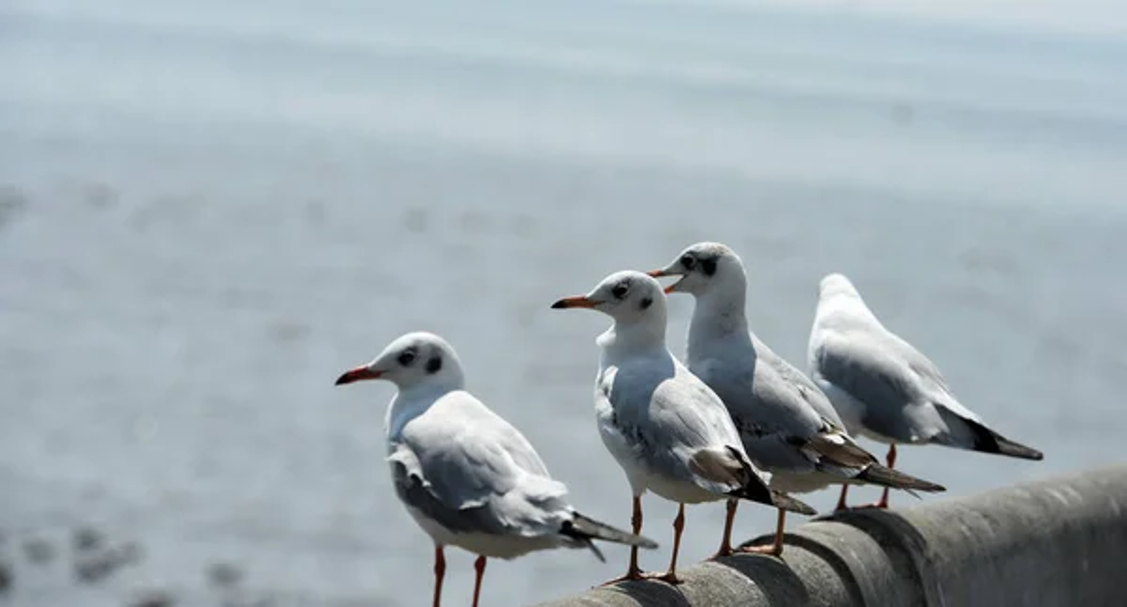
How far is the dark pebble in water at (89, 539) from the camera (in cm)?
1710.9
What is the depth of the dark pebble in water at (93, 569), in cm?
1648.4
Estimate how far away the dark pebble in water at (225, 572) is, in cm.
1659.4
